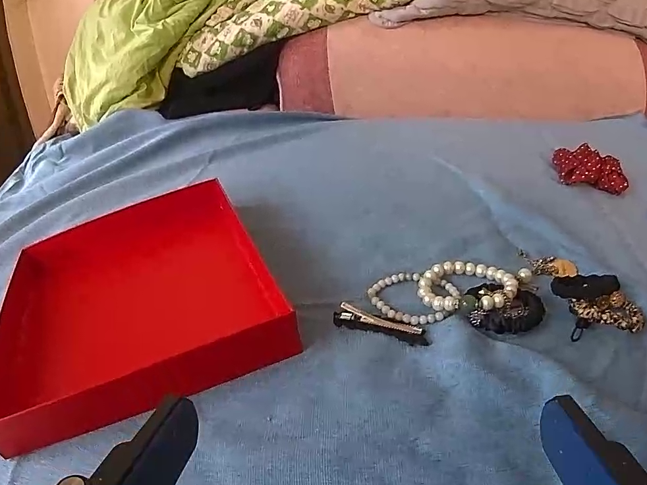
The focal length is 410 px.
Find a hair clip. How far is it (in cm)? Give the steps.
Position in the image: (381, 323)
Opposite edges: (334, 312), (425, 334)
Apparent size = sqrt((425 - 334)^2 + (334 - 312)^2) = 94 px
Real size: about 6.3 cm
Distance = focal length * real size / apparent size = 410 * 6.3 / 94 = 27.5 cm
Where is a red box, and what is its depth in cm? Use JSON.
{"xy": [136, 315], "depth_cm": 28.0}
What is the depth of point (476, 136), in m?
0.547
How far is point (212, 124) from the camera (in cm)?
59.1
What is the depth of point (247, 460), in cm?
19.3
